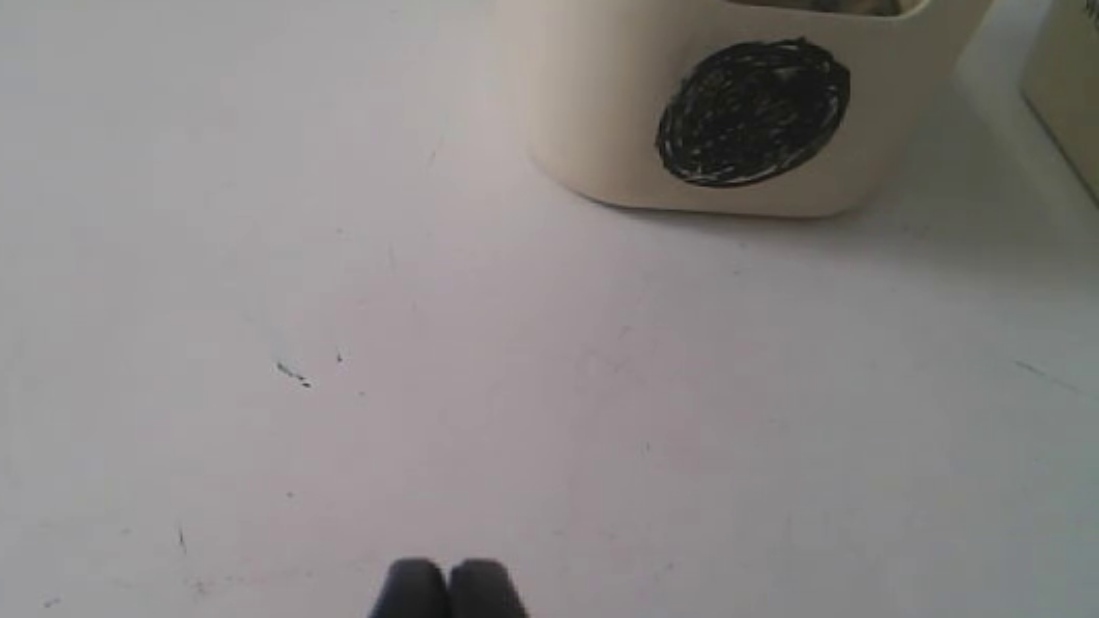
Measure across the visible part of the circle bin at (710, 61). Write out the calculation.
Actual size ≈ 16.9 cm
Opposite edges: (506, 63), (954, 63)
Size in the image = 954 - 506 = 448 px
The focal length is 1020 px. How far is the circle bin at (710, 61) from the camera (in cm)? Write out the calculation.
Distance = focal length * actual size / size in the image = 1020 * 16.9 / 448 = 38.5 cm
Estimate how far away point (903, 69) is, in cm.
35.8
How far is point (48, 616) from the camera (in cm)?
24.9
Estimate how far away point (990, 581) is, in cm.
29.5
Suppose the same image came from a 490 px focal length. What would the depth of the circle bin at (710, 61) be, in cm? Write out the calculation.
Distance = focal length * actual size / size in the image = 490 * 16.9 / 448 = 18.5 cm
